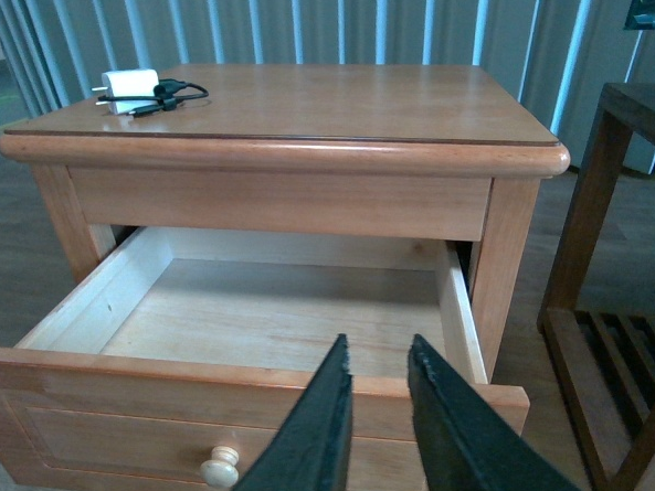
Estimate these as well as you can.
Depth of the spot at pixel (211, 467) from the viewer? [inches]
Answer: About 10.9 in.
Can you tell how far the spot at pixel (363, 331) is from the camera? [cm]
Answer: About 44.2 cm.
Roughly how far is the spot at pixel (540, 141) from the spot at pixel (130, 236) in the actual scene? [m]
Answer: About 0.408 m.
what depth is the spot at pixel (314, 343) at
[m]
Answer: About 0.431 m.
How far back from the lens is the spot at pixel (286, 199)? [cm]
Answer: About 38.0 cm.
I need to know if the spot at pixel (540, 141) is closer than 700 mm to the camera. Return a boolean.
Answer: True
